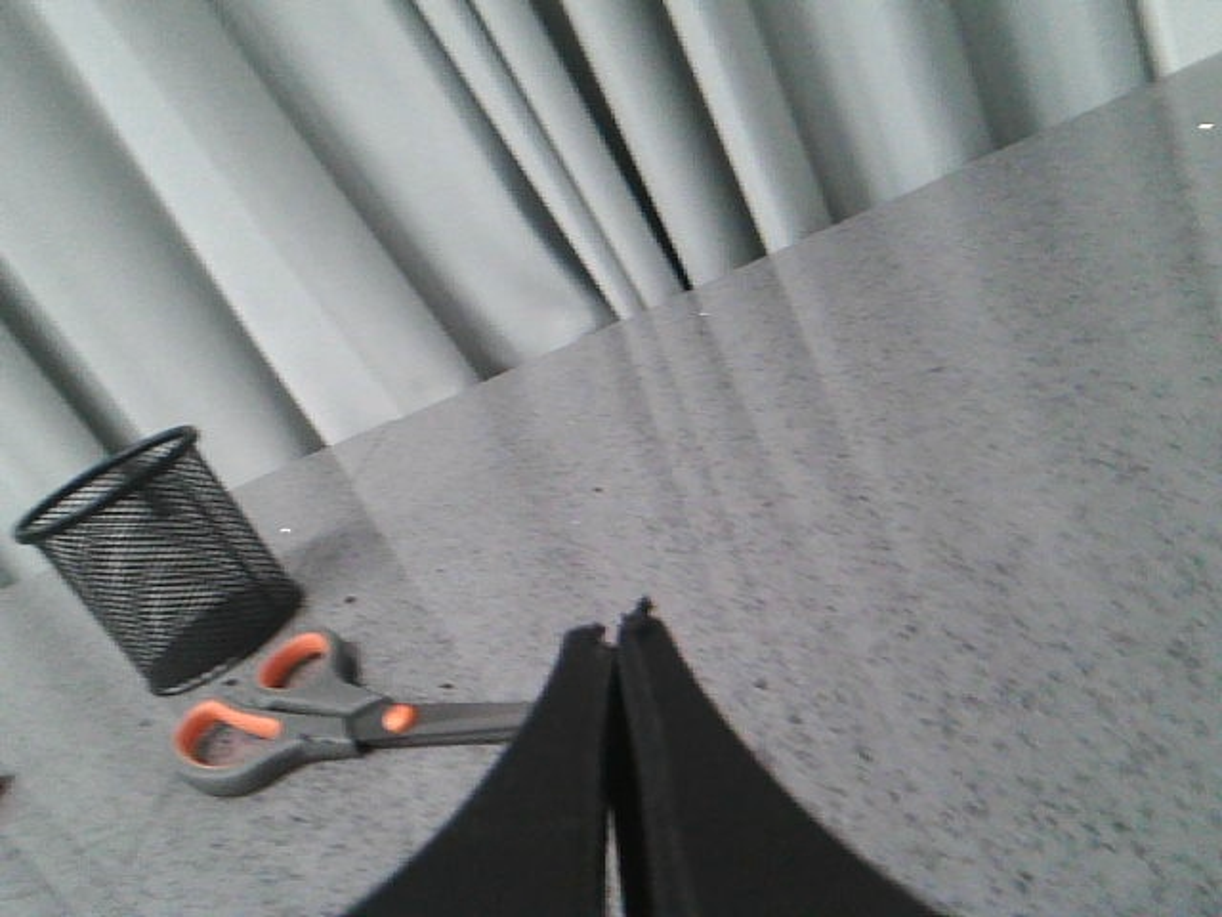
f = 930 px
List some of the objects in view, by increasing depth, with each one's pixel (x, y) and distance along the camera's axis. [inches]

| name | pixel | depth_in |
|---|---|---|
| gray and orange scissors | [306, 703] | 13.7 |
| black mesh pen holder | [147, 537] | 16.2 |

